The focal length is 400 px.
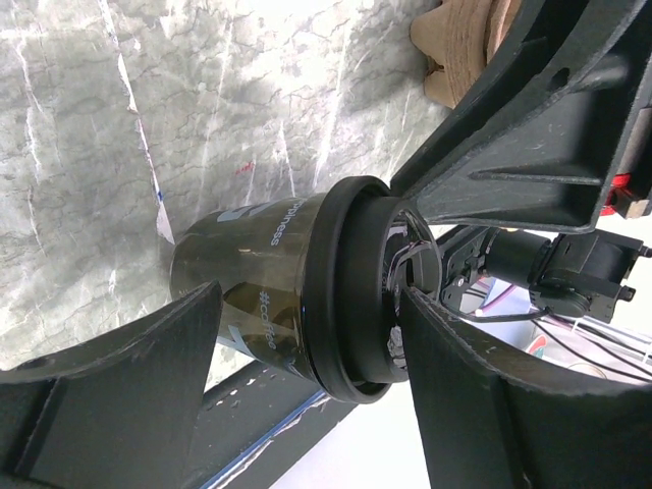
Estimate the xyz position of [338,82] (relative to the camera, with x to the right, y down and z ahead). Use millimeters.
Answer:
(9, -101, 244)

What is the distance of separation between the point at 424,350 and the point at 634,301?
732 millimetres

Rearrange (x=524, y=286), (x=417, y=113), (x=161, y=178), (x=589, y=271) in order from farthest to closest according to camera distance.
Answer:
(x=524, y=286), (x=589, y=271), (x=417, y=113), (x=161, y=178)

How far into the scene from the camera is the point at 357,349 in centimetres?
13.3

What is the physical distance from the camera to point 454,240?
421mm

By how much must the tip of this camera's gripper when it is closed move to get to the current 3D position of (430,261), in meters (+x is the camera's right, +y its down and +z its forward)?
(0.050, -0.012, 0.015)

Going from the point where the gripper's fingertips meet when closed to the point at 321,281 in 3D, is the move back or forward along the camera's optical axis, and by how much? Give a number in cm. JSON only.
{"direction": "back", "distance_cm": 2.3}

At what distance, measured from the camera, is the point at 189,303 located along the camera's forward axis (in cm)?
12.1

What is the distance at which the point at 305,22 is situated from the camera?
0.214 meters

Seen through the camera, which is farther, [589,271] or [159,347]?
[589,271]

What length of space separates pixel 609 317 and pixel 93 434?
441 mm

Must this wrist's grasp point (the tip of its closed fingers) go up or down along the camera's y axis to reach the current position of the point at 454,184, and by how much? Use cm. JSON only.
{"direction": "up", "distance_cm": 4.4}

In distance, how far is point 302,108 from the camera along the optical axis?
0.231 meters

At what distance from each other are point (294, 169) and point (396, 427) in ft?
1.201

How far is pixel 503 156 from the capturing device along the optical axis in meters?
0.159

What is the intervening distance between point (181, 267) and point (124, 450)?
0.371ft

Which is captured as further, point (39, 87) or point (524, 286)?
point (524, 286)

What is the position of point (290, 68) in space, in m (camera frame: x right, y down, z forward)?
(-0.018, -0.098, 0.217)

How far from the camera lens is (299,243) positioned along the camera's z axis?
0.135 metres

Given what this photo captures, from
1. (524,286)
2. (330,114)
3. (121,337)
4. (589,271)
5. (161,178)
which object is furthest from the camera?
(524,286)

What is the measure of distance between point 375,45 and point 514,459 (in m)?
0.253

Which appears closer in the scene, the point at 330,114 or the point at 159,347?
the point at 159,347

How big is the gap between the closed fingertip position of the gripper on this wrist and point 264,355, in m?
0.029

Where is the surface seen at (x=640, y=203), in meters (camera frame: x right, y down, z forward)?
(0.125, -0.017, 0.157)

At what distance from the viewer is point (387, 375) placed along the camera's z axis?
5.38 inches

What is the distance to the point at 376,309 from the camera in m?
0.129
